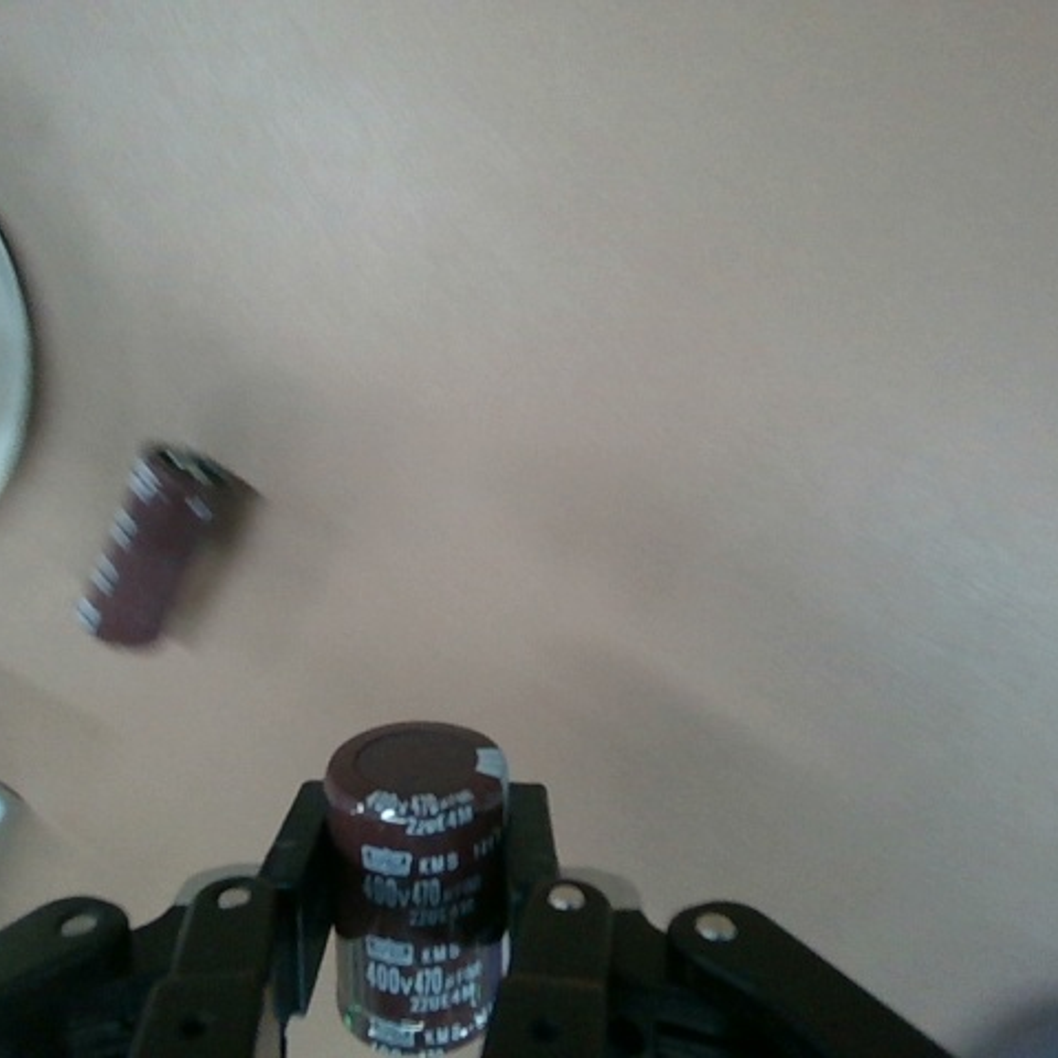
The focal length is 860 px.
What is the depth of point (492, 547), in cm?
27.6
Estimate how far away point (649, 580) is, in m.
0.27
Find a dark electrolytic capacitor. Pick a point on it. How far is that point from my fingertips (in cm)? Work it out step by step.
Where the fingertips would meet: at (420, 861), depth ~ 16.4 cm
Dark electrolytic capacitor: at (175, 494), depth ~ 25.6 cm
Forward = object depth - fingertip depth = 25.6 - 16.4 = 9.2 cm
Right of the fingertips ~ -7.9 cm
Down from the fingertips ~ -7.5 cm
Straight-line distance = sqrt(forward**2 + right**2 + down**2) = sqrt(9.2**2 + (-7.9)**2 + (-7.5)**2) = 14.3 cm
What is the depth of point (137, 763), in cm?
30.8
